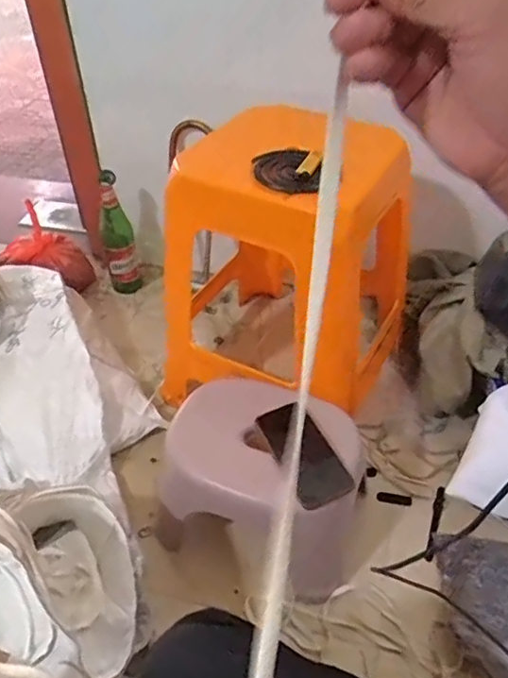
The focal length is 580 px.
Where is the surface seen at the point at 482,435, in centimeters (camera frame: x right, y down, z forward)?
(37.6, 16.0, 96.0)

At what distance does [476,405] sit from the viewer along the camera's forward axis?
1.09 metres

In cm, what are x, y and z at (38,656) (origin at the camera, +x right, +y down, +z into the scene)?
(-22.2, 32.7, 61.7)

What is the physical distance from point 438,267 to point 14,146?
1.64 metres

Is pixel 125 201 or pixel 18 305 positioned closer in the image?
pixel 18 305

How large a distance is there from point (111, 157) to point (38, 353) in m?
0.47

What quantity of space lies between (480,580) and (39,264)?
1072mm

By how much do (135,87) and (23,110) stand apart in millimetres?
1352

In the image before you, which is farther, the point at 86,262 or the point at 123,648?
the point at 86,262

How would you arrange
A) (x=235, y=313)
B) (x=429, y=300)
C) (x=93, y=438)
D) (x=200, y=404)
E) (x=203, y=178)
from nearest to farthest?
(x=203, y=178)
(x=200, y=404)
(x=93, y=438)
(x=429, y=300)
(x=235, y=313)

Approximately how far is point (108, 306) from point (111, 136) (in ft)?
1.27

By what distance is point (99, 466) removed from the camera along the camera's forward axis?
1.00m

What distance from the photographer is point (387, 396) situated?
1.11 m

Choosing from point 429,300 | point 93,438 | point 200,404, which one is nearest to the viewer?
point 200,404

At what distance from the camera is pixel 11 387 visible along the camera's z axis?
41.53 inches

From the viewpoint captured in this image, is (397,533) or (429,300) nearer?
(397,533)

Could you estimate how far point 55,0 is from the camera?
3.555ft

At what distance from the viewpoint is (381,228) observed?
3.306 feet

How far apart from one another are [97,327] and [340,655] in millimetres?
780

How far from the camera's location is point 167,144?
1202 mm

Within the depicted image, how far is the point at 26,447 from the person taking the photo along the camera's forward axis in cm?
98.9

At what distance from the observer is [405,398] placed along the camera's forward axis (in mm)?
1120

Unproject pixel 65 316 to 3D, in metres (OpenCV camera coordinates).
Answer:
(-0.362, -0.043, 1.131)
